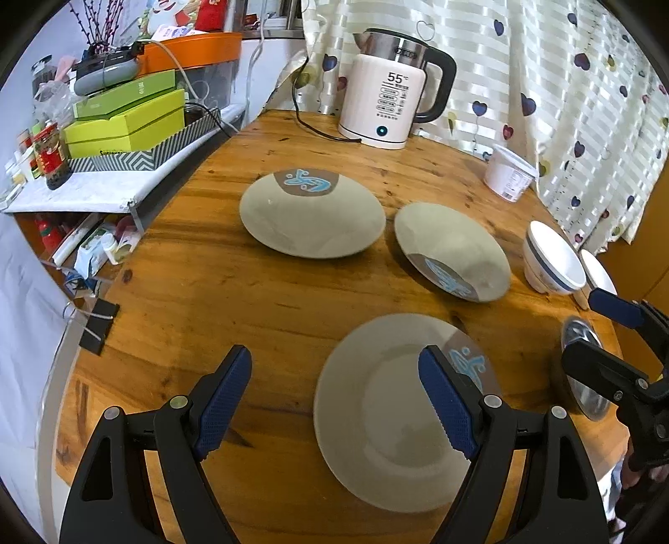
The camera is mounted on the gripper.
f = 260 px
**Question:** Which one is closer up, the spot at column 129, row 261 or the spot at column 396, row 432?
(A) the spot at column 129, row 261
(B) the spot at column 396, row 432
**Answer:** B

**Question:** distance from camera to the spot at column 399, row 465?
(A) 13.1 centimetres
(B) 24.9 centimetres
**Answer:** A

**Question:** Estimate, in the real 3D scene, the distance from the spot at column 396, row 432 to the spot at column 399, row 465.
**Answer:** 2.4 centimetres.

**Question:** How far into the scene is the spot at column 272, row 302, counting from the camera?
(A) 14.1 centimetres
(B) 9.9 centimetres
(C) 20.0 centimetres
**Answer:** C

**Question:** Camera-to-spot at column 316, row 256 range?
(A) 21.7 centimetres
(B) 10.3 centimetres
**Answer:** A

**Question:** How far away does the spot at column 545, row 203 sit from the point where this was shot?
(A) 62.7 centimetres
(B) 32.1 centimetres
(C) 16.5 centimetres
**Answer:** A

